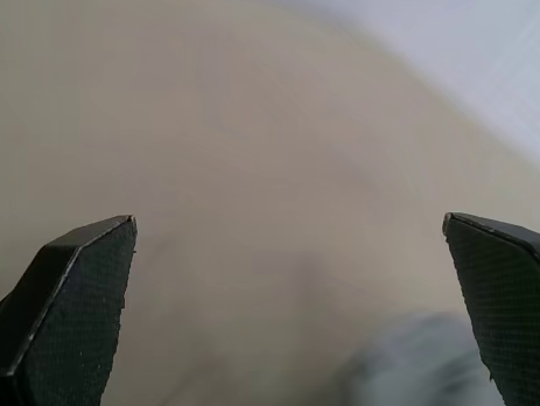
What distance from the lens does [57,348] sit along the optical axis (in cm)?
6.5

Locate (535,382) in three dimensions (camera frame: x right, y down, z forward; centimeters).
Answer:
(4.1, 2.8, 7.3)

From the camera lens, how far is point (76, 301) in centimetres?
7.1

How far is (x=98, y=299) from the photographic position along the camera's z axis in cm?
8.1

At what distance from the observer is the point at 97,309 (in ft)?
0.263

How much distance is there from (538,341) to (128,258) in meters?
0.078

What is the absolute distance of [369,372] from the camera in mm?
153

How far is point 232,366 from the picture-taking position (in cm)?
13.2

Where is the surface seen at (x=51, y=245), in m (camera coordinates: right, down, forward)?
(-0.036, 0.007, 0.075)

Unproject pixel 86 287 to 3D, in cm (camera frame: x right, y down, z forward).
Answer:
(-3.0, 1.4, 7.5)

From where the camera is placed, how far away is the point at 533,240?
0.078 meters

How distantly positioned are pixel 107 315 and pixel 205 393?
0.046m

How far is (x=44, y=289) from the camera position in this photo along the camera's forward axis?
0.213 ft

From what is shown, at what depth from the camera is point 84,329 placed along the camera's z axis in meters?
0.074
